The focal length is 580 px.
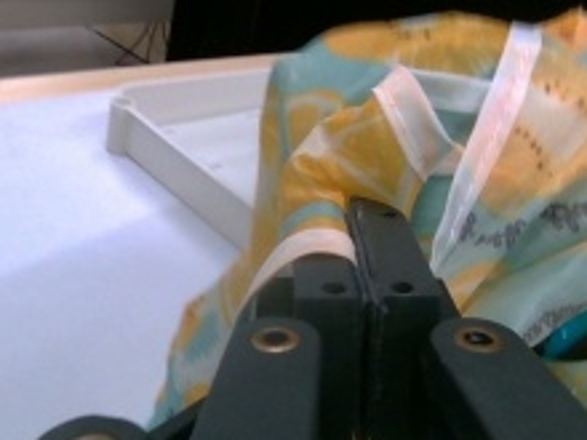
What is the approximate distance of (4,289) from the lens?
0.895 feet

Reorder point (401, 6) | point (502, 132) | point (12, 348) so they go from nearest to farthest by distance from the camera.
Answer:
point (502, 132) < point (12, 348) < point (401, 6)

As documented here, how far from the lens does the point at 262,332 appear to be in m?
0.07

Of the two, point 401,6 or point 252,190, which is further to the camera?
point 401,6

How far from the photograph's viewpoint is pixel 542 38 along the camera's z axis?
0.13m

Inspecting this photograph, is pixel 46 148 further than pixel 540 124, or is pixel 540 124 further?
pixel 46 148

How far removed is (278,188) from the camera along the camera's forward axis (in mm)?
122

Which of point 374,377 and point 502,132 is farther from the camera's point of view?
point 502,132

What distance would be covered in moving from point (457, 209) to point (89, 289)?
230mm

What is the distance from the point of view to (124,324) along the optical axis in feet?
0.91

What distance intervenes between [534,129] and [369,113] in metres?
0.04

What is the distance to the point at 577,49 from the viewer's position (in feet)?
0.45

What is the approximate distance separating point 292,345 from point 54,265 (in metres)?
0.26

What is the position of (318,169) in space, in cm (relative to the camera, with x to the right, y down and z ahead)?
(0.5, -1.0, 11.6)

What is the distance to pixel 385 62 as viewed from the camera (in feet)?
0.42

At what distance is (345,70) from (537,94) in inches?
1.70

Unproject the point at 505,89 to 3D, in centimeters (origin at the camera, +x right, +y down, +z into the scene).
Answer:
(4.6, -2.9, 12.6)

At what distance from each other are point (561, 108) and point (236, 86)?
1.277 feet

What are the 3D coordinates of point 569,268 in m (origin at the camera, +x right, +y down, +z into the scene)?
(0.049, 0.009, 0.103)

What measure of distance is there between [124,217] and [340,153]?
0.26m

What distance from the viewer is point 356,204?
0.369ft

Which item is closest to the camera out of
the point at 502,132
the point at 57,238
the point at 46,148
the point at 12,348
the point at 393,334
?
the point at 393,334

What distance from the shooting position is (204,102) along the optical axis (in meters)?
0.47
